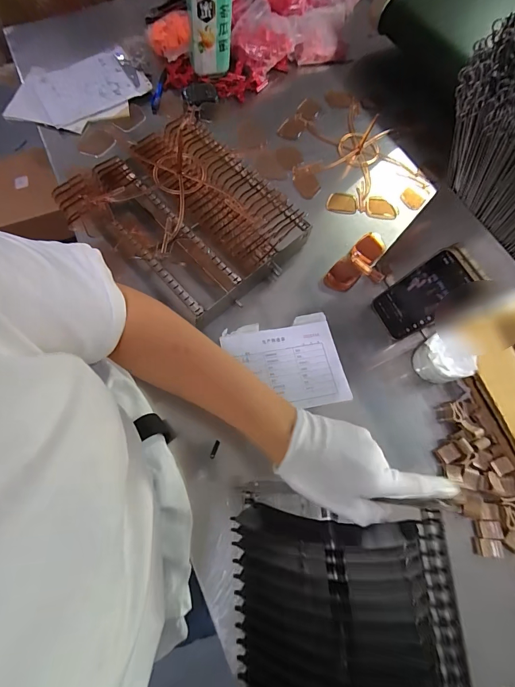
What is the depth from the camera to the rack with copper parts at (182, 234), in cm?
57.2
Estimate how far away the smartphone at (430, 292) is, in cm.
51.5
